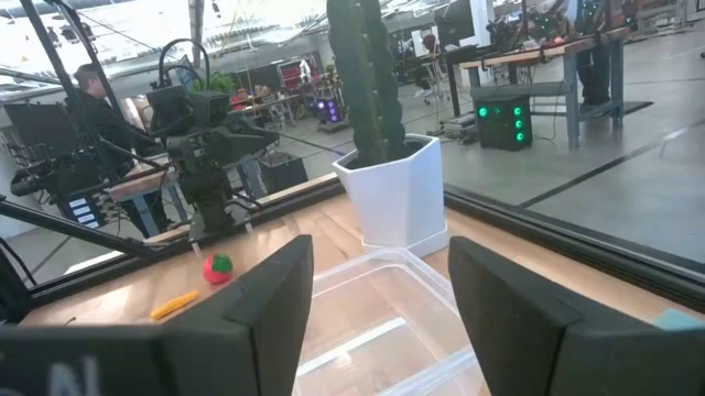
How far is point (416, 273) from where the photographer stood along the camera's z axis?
343mm

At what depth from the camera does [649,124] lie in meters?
3.104

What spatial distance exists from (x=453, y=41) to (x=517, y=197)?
2.162 m

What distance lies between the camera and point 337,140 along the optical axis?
5.310m

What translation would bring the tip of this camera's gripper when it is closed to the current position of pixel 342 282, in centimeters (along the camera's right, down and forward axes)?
(-1.9, 6.7, 24.9)

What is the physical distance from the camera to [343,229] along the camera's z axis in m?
0.602

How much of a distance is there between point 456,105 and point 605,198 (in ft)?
9.728

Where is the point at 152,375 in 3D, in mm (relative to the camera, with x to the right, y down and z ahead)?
(-20, 18, 36)

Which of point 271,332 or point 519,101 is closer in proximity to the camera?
point 271,332

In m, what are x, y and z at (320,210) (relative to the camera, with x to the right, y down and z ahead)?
(-0.061, 0.028, 0.719)

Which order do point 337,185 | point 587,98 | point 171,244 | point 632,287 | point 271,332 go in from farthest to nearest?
point 587,98 > point 337,185 > point 171,244 > point 632,287 > point 271,332

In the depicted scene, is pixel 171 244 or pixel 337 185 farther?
pixel 337 185

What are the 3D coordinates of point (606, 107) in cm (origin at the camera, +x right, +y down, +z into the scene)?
(234.3, -82.0, 325.7)

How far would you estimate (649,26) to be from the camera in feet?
15.645

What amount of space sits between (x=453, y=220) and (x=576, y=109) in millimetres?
3172

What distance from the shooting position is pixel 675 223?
175.9 centimetres

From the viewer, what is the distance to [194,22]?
4146mm

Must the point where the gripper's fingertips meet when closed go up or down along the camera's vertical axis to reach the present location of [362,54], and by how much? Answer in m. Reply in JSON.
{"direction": "up", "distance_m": 0.179}

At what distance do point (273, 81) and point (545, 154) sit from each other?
3.430 meters

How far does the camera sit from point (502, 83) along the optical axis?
12.220 ft

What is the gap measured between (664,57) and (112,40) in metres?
6.867

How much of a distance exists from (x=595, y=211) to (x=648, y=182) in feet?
1.636

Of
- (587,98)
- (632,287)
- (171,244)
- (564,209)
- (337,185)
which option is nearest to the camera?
(632,287)

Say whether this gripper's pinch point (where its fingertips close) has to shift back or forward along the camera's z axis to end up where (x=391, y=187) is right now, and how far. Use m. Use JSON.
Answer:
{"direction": "forward", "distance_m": 0.310}

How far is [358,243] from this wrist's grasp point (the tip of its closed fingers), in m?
0.433

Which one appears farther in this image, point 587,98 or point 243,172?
point 587,98

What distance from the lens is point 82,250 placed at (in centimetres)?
338.7
